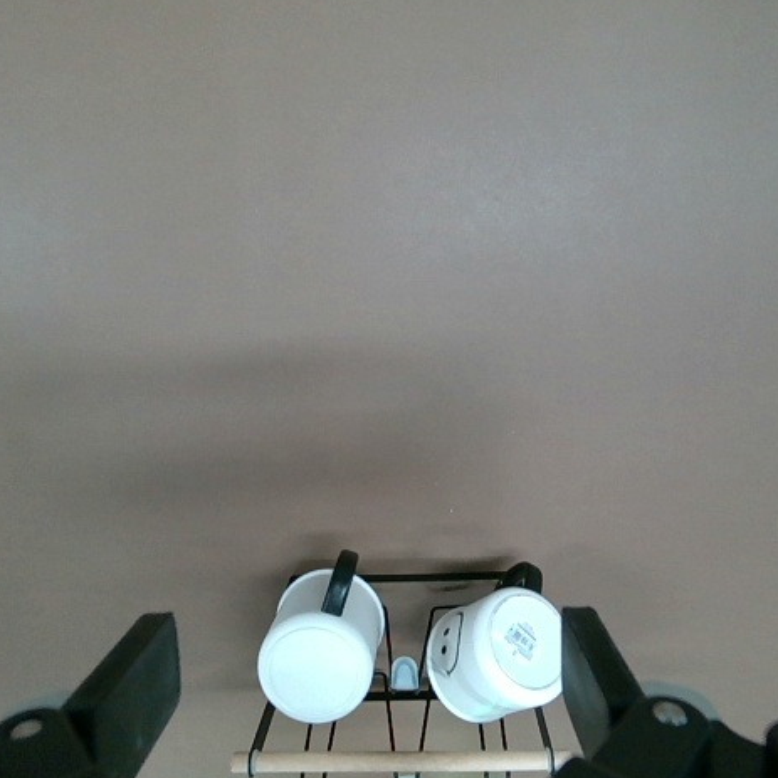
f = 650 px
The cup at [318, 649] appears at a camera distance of 480 millimeters.
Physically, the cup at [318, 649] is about 118 millimeters in length.
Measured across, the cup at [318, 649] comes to 81 millimeters.
